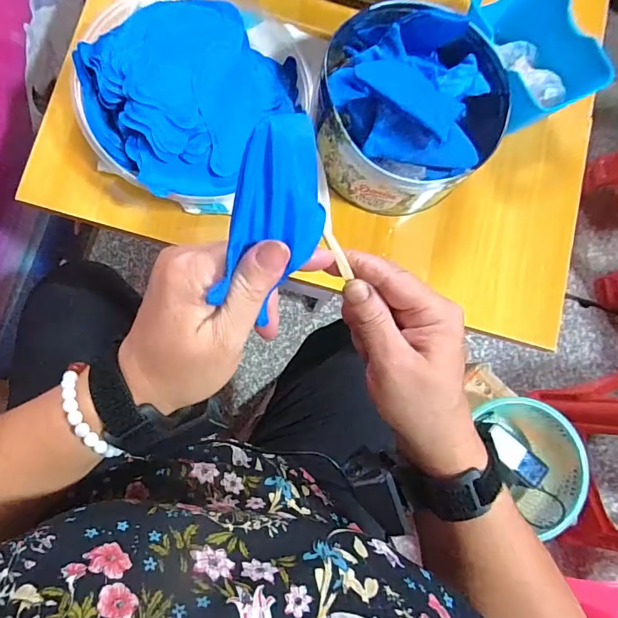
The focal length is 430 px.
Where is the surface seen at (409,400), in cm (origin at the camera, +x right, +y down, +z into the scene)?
(5.6, 5.5, 25.8)

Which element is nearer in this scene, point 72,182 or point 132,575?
point 132,575

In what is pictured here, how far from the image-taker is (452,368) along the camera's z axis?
0.265 m

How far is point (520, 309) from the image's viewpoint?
518mm

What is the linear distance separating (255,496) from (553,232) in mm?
451

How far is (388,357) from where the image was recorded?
257 millimetres

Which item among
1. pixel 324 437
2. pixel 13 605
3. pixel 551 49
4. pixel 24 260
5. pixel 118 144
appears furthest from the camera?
pixel 24 260

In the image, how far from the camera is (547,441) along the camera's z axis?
31.75 inches

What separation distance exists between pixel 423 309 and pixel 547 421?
66.8cm

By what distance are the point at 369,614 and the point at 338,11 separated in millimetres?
586

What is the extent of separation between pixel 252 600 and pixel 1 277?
0.584 m

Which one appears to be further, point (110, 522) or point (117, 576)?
point (110, 522)

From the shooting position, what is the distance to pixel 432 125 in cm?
42.8

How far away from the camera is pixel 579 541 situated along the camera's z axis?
2.994ft

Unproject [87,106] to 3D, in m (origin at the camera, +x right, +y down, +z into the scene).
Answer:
(-0.220, -0.196, 0.415)

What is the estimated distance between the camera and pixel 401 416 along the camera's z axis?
0.262 metres

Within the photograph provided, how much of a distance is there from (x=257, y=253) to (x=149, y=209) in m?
0.295

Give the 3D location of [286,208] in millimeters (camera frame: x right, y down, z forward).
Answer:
(-14, -49, 221)

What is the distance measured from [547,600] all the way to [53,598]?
31.5 centimetres

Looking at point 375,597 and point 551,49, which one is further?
point 551,49

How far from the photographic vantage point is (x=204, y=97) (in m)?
0.425

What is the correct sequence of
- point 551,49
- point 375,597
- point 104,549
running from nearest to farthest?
point 104,549 → point 375,597 → point 551,49

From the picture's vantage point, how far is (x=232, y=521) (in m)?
0.229
